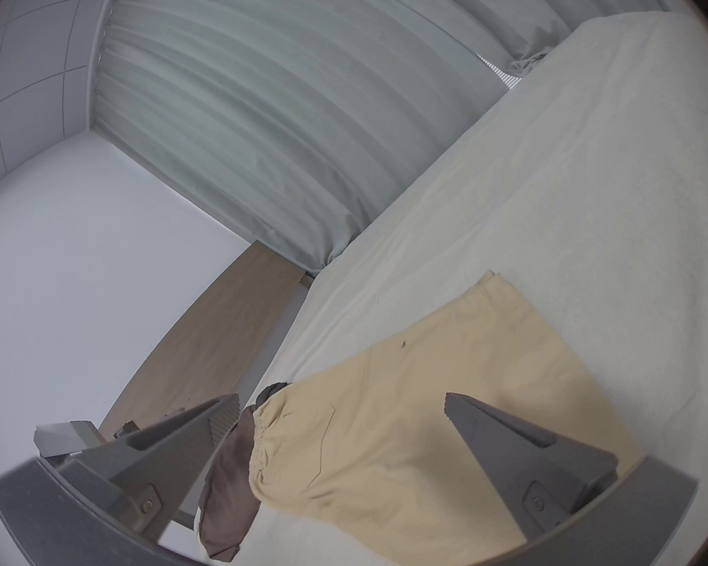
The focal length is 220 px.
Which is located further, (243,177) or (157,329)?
(243,177)

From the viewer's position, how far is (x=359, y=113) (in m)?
0.796

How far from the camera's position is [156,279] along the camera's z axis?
917 mm

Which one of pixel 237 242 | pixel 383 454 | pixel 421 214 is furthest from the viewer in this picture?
pixel 237 242

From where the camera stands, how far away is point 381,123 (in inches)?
31.99

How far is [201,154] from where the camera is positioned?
102.2 centimetres

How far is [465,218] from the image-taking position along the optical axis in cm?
36.5

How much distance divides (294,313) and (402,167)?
94.9 cm

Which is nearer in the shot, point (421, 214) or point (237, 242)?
point (421, 214)

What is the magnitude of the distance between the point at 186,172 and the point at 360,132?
3.719 feet

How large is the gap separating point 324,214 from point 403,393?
1.085m

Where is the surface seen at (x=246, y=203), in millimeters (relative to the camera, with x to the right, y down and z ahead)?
(-638, -482, 1204)

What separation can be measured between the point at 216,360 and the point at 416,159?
4.150 feet

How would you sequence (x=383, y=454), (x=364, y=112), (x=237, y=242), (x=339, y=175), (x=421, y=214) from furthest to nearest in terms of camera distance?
(x=237, y=242) → (x=339, y=175) → (x=364, y=112) → (x=421, y=214) → (x=383, y=454)

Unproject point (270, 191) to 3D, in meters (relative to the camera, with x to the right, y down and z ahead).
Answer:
(-0.459, -0.509, 1.132)

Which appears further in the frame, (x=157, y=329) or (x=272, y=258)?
(x=272, y=258)

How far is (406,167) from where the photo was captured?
0.924m

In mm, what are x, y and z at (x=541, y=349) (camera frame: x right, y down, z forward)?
(143, 50, 136)

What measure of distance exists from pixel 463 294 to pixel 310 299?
92.9 cm

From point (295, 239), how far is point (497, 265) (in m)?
1.220

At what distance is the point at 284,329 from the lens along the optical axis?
115.6 cm

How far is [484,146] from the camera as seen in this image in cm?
48.5

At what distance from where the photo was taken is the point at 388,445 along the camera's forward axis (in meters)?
0.189
